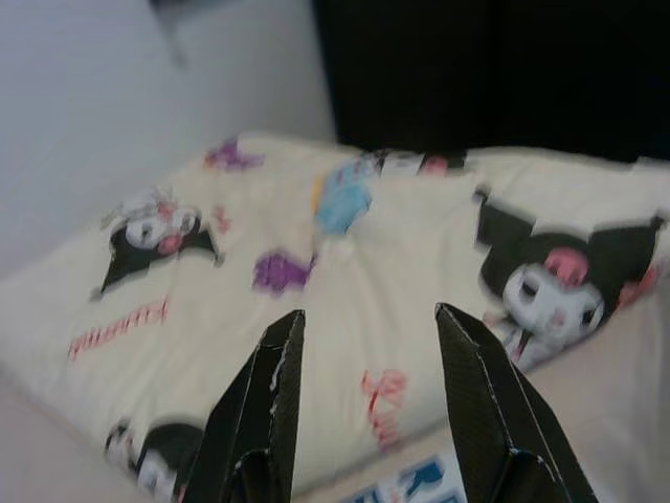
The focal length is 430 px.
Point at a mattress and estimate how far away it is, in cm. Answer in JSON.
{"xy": [131, 327], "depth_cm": 55.4}
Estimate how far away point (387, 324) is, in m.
0.41
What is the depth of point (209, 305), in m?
0.56
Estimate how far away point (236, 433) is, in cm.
7.1
